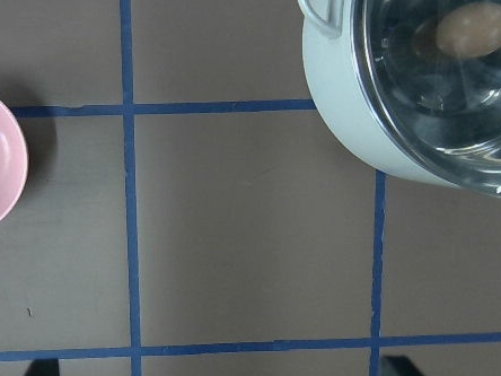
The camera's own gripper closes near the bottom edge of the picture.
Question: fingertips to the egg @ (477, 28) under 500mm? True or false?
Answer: True

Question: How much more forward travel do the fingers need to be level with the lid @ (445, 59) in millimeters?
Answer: 302

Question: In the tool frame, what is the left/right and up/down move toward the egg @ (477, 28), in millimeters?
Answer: 227 right; 152 up

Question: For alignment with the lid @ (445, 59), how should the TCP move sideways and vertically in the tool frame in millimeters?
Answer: 219 right; 132 up

